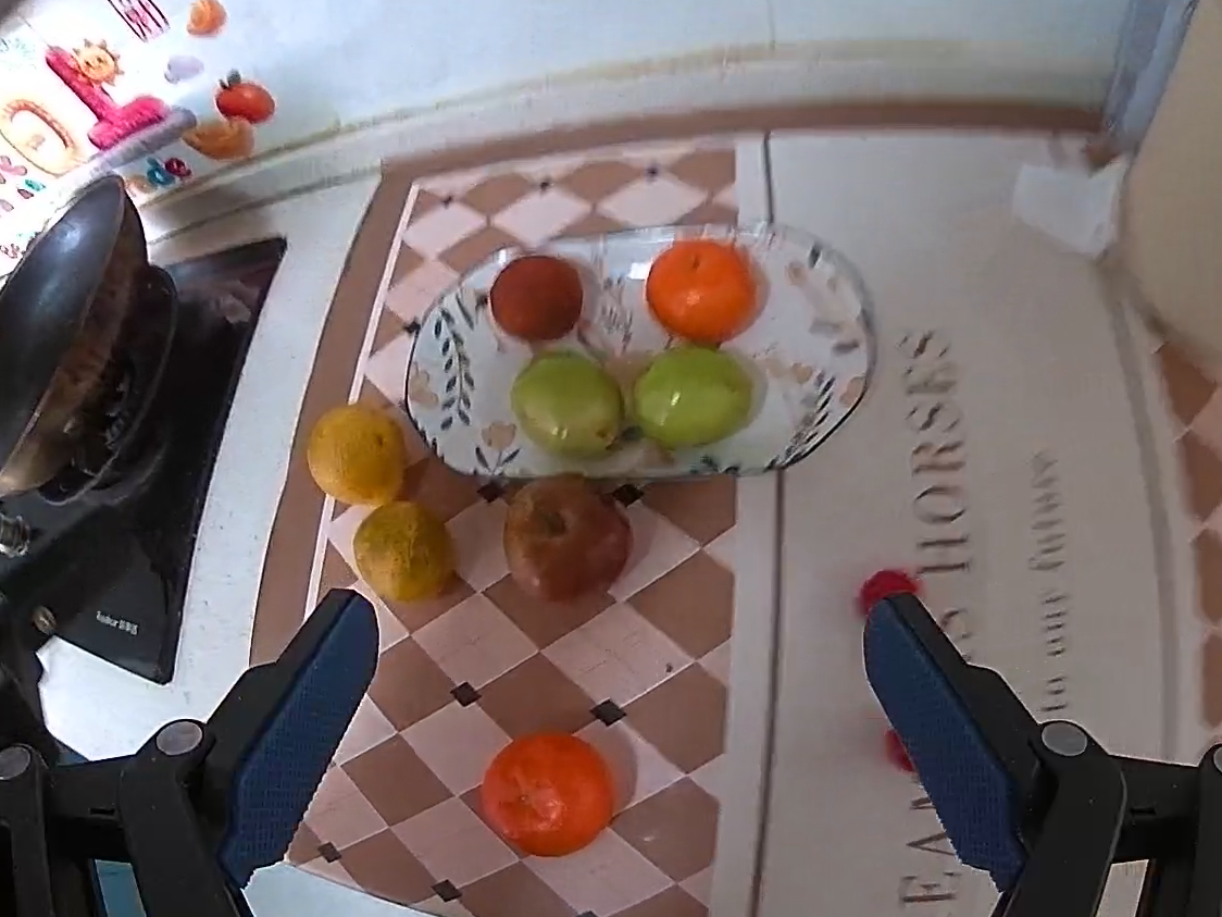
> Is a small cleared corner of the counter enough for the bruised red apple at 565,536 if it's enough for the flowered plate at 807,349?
yes
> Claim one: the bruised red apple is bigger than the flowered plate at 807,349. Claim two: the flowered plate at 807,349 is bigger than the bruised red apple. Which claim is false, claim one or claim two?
claim one
